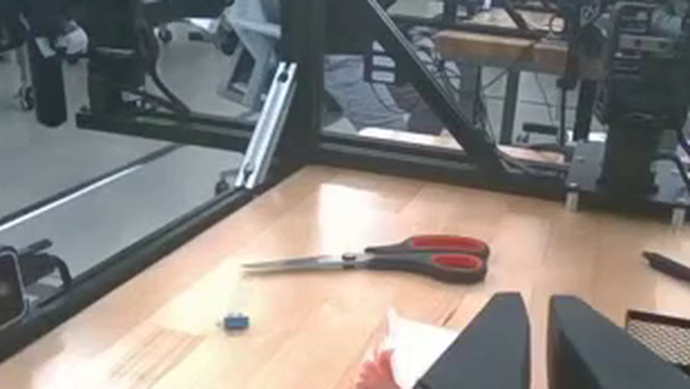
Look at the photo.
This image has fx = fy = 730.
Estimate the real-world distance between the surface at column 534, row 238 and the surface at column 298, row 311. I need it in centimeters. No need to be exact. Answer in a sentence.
It comes to 25 cm.
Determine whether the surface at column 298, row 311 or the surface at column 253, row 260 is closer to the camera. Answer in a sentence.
It looks like the surface at column 298, row 311 is nearer.
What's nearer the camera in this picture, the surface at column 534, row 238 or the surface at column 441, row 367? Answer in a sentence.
The surface at column 441, row 367 is closest.
